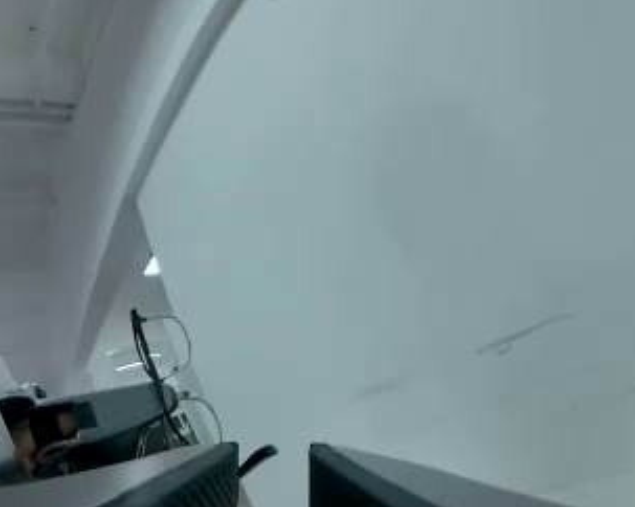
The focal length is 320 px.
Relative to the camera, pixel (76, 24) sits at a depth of 55.8 in.
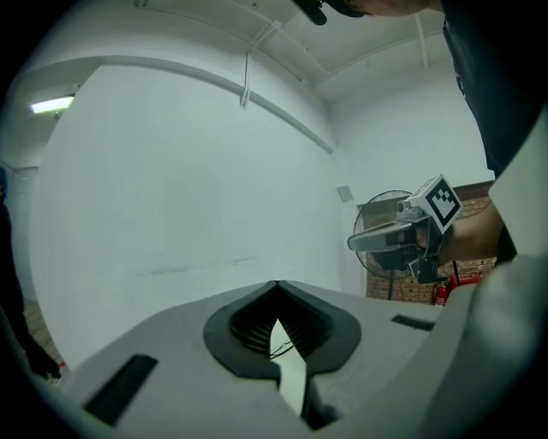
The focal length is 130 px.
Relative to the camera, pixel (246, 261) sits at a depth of 24.2 in.
